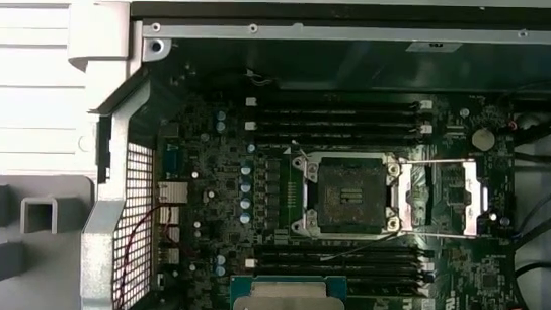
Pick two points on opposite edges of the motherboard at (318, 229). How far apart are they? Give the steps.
Actual span ≈ 30.2 cm
Endpoints: (157, 223), (510, 237)
Apparent span = √((510 - 157)² + (237 - 223)²) = 353 px
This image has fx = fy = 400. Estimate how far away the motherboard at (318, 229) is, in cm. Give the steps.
Distance = focal length · actual span / apparent span = 400 · 30.2 / 353 = 34.2 cm
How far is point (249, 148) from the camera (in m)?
0.343
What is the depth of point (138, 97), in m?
0.219
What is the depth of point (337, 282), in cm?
16.3
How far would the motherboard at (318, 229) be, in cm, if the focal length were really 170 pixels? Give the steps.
Distance = focal length · actual span / apparent span = 170 · 30.2 / 353 = 14.5 cm
